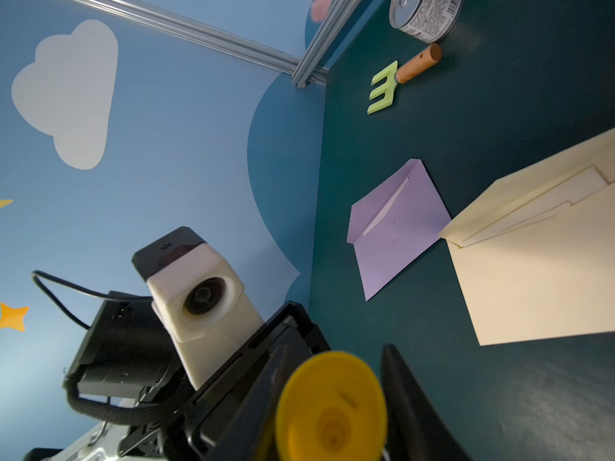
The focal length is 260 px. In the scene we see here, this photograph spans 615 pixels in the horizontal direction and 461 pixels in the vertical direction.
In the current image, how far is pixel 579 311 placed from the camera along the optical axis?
0.185 m

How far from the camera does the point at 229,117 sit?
676 mm

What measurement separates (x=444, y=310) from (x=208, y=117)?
2.140 feet

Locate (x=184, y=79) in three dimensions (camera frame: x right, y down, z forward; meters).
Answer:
(-0.298, -0.347, 0.643)

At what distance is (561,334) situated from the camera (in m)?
0.195

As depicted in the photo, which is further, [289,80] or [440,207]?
[289,80]

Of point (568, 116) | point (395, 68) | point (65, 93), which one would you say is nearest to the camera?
point (568, 116)

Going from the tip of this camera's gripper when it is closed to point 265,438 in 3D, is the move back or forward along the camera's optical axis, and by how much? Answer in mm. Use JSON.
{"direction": "back", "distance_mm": 20}

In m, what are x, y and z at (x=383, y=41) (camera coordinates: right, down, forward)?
(0.148, -0.342, 0.471)

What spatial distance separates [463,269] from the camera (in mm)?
282

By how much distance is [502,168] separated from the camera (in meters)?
0.246

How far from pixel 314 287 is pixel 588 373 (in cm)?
54.6

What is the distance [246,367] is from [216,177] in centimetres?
58.8

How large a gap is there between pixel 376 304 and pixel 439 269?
0.147m

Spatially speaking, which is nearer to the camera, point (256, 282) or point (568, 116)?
point (568, 116)

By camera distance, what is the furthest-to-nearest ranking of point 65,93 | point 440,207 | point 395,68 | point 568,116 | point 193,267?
point 65,93
point 395,68
point 440,207
point 568,116
point 193,267

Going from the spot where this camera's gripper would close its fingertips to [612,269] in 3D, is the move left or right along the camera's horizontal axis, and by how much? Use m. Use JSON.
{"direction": "right", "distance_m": 0.206}

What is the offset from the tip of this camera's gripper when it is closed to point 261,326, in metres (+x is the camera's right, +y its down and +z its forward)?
(-0.041, 0.009, 0.069)

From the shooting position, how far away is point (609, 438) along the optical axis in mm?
170

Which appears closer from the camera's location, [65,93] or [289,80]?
[65,93]

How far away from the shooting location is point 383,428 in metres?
0.073

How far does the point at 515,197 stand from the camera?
8.45 inches

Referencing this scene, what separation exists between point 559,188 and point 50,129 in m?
0.843

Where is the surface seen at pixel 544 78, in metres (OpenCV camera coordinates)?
(0.220, -0.131, 0.213)

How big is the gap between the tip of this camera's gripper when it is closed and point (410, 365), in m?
0.311

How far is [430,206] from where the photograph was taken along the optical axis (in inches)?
13.11

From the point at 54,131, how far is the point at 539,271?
0.840 meters
